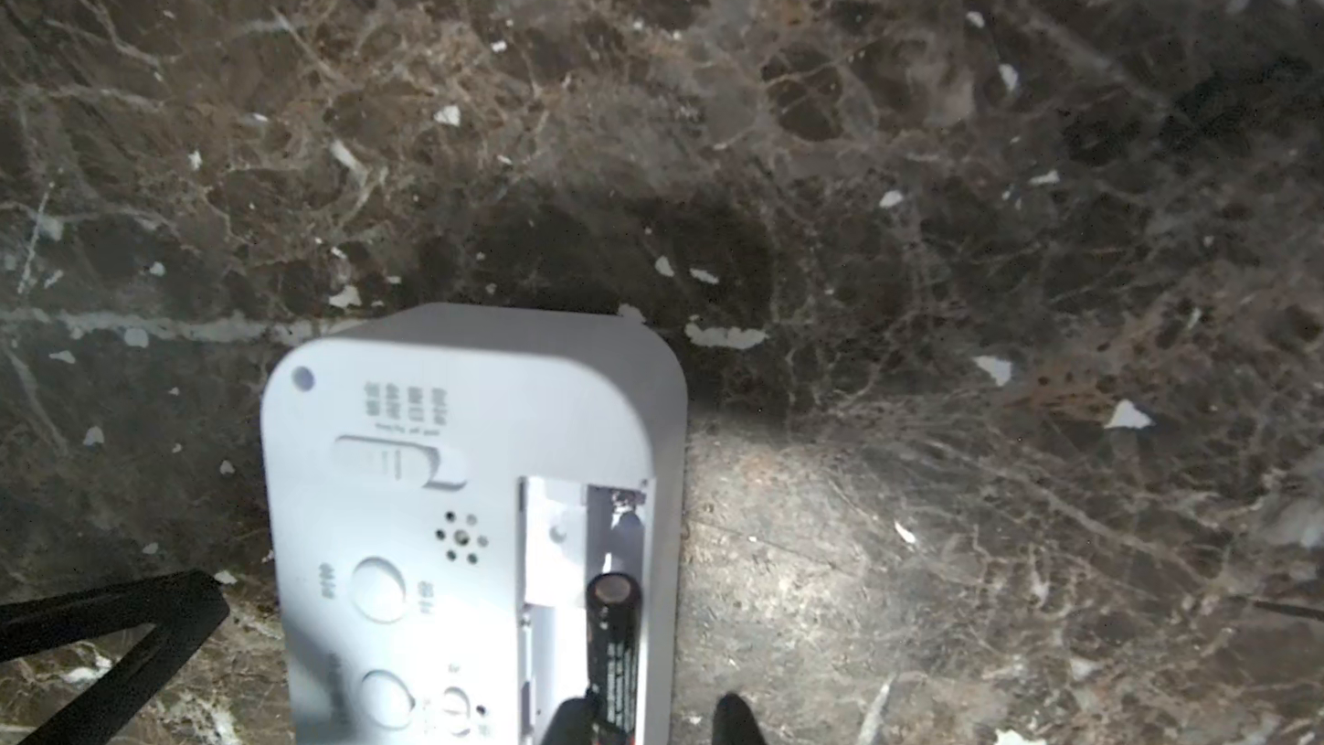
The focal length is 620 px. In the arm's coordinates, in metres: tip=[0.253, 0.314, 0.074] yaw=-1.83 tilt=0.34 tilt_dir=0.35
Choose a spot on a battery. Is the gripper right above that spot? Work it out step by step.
Battery: pixel (613, 659)
Spot straight below the gripper: (697, 540)
Offset right in the picture ≈ -0.009 m
Offset up in the picture ≈ 0.000 m
Picture right, in the arm's axes = (cos(yaw), sin(yaw)) = (cos(-1.83), sin(-1.83)) = (-0.256, -0.967)
Picture up, in the arm's axes = (-sin(yaw), cos(yaw)) = (0.967, -0.256)
Move = offset right × picture right + offset up × picture up = -0.009 × (-0.256, -0.967) + 0.000 × (0.967, -0.256) = (0.002, 0.009) m
New position = tip + move = (0.253, 0.314) + (0.002, 0.009) = (0.255, 0.323) m
Length of the move = √(0.002² + 0.009²) = 0.009 m
Lined up (within 0.02 m)? 0.009 < 0.02, so yes
